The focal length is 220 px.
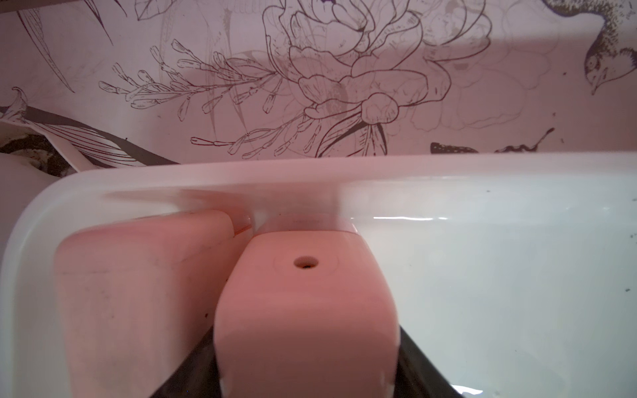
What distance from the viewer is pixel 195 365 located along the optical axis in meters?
0.057

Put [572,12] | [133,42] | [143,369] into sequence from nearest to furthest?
[143,369] < [572,12] < [133,42]

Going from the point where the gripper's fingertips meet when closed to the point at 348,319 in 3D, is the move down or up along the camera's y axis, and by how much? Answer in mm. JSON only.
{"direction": "up", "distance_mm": 20}

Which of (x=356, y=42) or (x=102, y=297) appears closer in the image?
(x=102, y=297)

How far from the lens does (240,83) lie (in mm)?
153

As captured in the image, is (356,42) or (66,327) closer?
(66,327)

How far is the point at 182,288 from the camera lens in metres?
0.082

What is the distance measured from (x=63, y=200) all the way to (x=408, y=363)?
0.139 meters

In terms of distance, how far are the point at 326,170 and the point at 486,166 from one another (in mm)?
48

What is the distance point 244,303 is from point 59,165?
205 mm

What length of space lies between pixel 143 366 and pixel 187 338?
0.014 metres

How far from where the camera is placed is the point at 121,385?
0.078 m

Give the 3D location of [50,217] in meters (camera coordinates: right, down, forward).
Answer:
(-0.110, 0.009, 0.095)

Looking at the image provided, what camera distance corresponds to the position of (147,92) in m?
0.162

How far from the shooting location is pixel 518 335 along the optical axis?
12.7 centimetres

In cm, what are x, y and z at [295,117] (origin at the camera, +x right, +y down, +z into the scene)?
(-0.8, -4.8, 14.8)

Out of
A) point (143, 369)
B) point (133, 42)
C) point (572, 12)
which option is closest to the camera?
point (143, 369)

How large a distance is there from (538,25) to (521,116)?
4.6 cm

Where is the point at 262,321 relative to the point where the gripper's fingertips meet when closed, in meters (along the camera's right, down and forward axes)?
(-0.012, -0.019, -0.037)

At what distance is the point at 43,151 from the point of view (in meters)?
0.169

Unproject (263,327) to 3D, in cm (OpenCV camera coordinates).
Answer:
(-1.2, 3.2, 5.8)

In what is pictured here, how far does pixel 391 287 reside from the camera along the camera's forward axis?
13.4cm

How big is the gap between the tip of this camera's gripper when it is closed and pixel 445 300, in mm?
89

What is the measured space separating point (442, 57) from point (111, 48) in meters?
0.231

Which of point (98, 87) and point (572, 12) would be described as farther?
point (98, 87)

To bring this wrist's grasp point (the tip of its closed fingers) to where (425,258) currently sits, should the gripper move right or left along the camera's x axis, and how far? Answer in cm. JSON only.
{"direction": "right", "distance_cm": 6.9}

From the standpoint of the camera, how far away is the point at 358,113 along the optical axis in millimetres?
142
